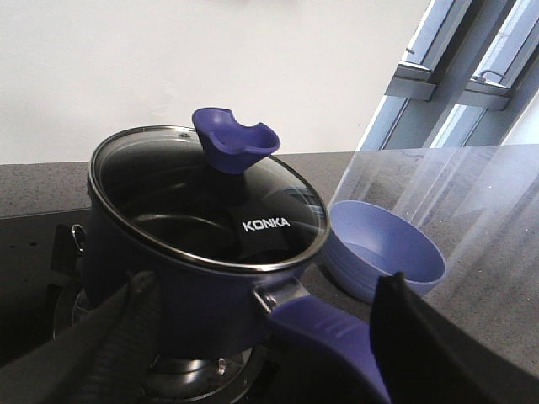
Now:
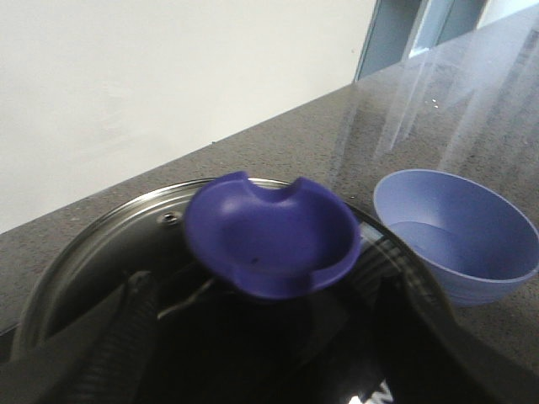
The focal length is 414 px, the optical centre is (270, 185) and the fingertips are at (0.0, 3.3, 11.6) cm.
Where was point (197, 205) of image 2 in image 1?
[201, 112]
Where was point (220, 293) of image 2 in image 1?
[203, 166]
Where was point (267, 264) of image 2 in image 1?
[226, 145]
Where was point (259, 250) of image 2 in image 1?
[225, 140]
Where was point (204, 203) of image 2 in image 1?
[205, 113]
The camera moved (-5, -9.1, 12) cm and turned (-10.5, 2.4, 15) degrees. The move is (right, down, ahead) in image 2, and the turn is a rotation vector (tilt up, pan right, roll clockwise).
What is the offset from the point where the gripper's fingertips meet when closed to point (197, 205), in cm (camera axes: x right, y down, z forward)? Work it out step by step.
Match in image 1: (201, 112)
Lens distortion: small
Corrected for the turn = (201, 112) rotated by (10.5, -2.4, -15) degrees = (152, 54)
Parallax in y = 54 - 205 = -151 px
Pixels from centre = 54 - 185 = -131 px
Depth = (focal length * move down - pixels from centre * move ahead) / parallax = (414 * (-9.1) - (-131) * 12) / (-151) = (-3767.4 - (-1572)) / (-151) = -2195.4 / (-151) = 14.5 cm
Right of the camera = (x - centre x) * depth / focal length = (197 - 270) * 14.5 / 414 = -2.6 cm
Down from the camera = (y - centre y) * depth / focal length = (205 - 185) * 14.5 / 414 = 0.7 cm
From the fingertips = (right, down, depth) - fingertips = (-2.6, 0.7, 14.5) - (0.0, 3.3, 11.6) = (-2.6, -2.6, 2.9) cm
Would closing now pinch that exact spot? no
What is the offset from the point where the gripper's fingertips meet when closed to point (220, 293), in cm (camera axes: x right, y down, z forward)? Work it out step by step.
Match in image 1: (203, 166)
Lens distortion: small
Corrected for the turn = (203, 166) rotated by (10.5, -2.4, -15) degrees = (171, 110)
Parallax in y = 110 - 293 = -183 px
Pixels from centre = 110 - 185 = -75 px
Depth = (focal length * move down - pixels from centre * move ahead) / parallax = (414 * (-9.1) - (-75) * 12) / (-183) = (-3767.4 - (-900)) / (-183) = -2867.4 / (-183) = 15.7 cm
Right of the camera = (x - centre x) * depth / focal length = (220 - 270) * 15.7 / 414 = -1.9 cm
Down from the camera = (y - centre y) * depth / focal length = (293 - 185) * 15.7 / 414 = 4.1 cm
From the fingertips = (right, down, depth) - fingertips = (-1.9, 4.1, 15.7) - (0.0, 3.3, 11.6) = (-1.9, 0.8, 4.1) cm
Would closing now pinch that exact spot? no
